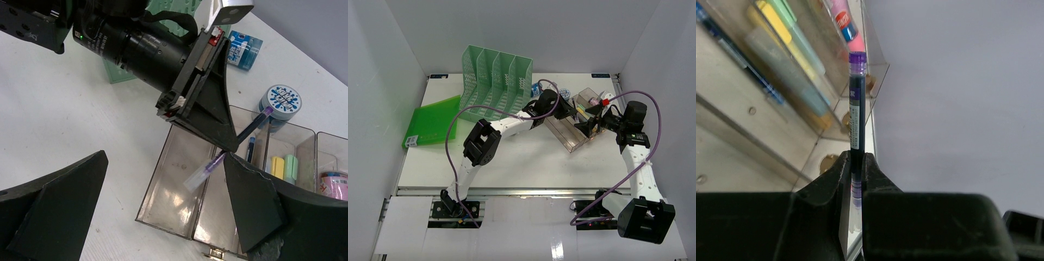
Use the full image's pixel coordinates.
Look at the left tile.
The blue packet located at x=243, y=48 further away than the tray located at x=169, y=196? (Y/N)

Y

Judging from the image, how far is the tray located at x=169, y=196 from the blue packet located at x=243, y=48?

Approx. 0.327 m

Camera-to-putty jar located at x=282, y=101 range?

Approx. 0.370 m

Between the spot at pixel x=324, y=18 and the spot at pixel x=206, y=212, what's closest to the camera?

The spot at pixel x=206, y=212

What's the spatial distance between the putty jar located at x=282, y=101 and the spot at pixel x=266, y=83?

Approx. 0.118 m

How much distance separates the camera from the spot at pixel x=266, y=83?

Approx. 0.473 m

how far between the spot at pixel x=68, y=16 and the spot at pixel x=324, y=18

Approx. 0.510 m

